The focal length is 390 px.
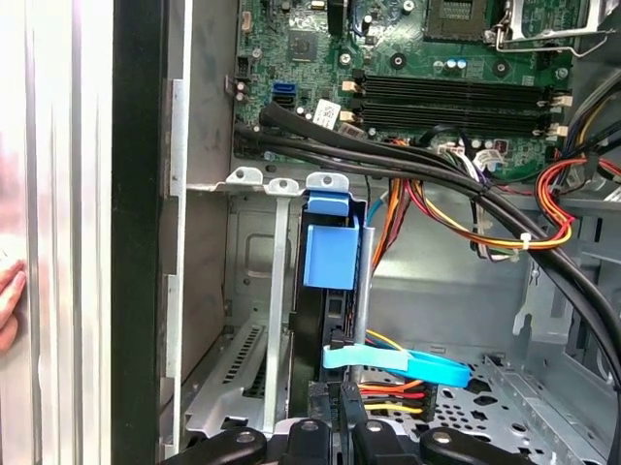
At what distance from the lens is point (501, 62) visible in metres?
0.277

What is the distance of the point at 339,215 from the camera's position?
163 millimetres

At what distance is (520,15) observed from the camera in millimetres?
268

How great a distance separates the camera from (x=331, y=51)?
0.283m

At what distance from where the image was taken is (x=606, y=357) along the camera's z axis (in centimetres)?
19.0

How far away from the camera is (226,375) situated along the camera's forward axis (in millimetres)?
228

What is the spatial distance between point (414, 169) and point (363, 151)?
3.2 centimetres

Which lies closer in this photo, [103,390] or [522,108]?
[522,108]

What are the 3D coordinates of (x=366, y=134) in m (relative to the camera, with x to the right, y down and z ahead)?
(0.041, -0.076, 0.283)

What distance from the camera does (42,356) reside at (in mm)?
344

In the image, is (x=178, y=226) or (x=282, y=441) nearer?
(x=282, y=441)

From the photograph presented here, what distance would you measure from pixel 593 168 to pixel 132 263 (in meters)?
0.272

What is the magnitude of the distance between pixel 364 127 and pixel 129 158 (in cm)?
18.4

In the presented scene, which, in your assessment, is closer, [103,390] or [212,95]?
[212,95]

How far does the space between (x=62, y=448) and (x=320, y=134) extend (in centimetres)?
37.0

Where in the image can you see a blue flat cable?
(408, 364)

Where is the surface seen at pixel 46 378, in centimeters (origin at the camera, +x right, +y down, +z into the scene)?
(-24.1, 12.9, 34.5)

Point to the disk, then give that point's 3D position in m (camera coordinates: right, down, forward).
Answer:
[330, 257], at (0.008, 0.009, 0.160)

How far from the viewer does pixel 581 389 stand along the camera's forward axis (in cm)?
24.3
